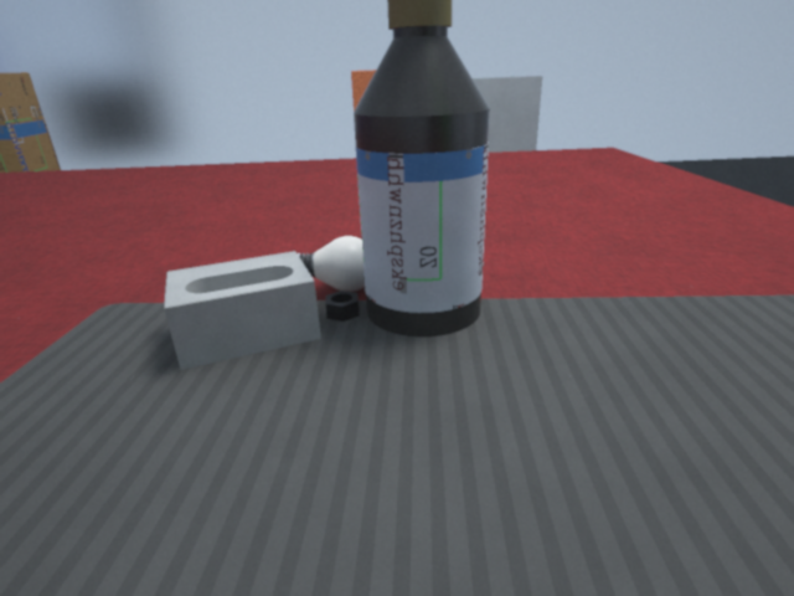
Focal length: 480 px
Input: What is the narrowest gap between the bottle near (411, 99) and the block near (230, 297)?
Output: approx. 31 mm
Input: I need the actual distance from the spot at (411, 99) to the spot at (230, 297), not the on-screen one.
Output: approx. 126 mm
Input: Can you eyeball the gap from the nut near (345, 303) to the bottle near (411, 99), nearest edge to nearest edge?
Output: approx. 5 mm
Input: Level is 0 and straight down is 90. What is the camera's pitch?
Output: approx. 26 deg
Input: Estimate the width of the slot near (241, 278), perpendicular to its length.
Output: approx. 22 mm
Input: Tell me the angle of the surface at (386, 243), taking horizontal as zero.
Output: approx. 90 deg
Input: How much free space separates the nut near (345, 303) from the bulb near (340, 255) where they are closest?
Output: approx. 7 mm
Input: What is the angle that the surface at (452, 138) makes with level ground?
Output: approx. 90 deg
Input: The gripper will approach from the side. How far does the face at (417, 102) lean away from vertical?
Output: approx. 34 deg
